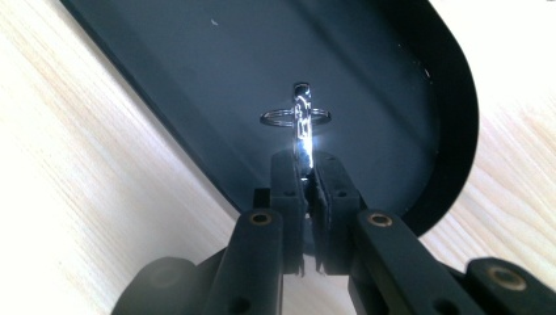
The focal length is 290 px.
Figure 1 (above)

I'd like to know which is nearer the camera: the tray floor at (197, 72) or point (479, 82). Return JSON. {"estimate": "tray floor at (197, 72)"}
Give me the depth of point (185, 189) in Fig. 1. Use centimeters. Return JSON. {"estimate_cm": 15.7}
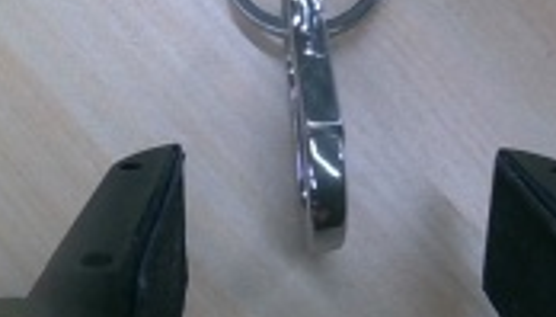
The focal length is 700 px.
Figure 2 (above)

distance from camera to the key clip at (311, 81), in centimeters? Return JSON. {"estimate_cm": 10.8}
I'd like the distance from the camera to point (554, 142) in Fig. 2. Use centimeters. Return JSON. {"estimate_cm": 12.5}
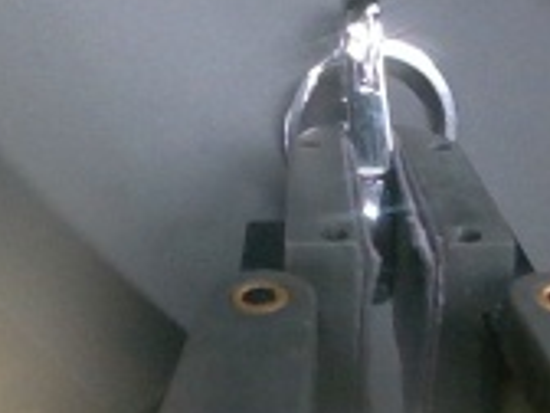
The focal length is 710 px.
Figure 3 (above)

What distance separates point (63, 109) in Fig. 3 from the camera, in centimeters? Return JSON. {"estimate_cm": 11.7}
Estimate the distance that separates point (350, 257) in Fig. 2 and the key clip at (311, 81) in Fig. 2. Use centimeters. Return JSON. {"estimate_cm": 3.3}
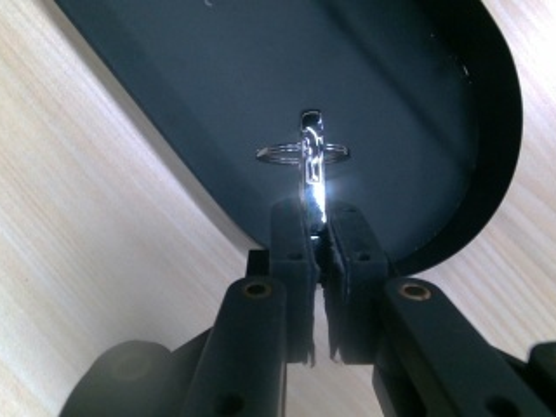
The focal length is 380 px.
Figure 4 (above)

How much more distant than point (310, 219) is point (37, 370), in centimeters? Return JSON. {"estimate_cm": 6.2}
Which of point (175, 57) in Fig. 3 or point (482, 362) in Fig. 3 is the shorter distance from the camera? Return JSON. {"estimate": "point (482, 362) in Fig. 3"}
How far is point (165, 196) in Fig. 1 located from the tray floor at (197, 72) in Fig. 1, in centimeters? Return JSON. {"estimate_cm": 7.2}
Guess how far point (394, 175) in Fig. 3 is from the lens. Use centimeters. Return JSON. {"estimate_cm": 9.5}
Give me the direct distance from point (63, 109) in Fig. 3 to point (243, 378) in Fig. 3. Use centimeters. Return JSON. {"estimate_cm": 7.0}
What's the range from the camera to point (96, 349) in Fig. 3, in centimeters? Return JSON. {"estimate_cm": 11.9}
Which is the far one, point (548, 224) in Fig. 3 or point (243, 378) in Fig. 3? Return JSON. {"estimate": "point (548, 224) in Fig. 3"}
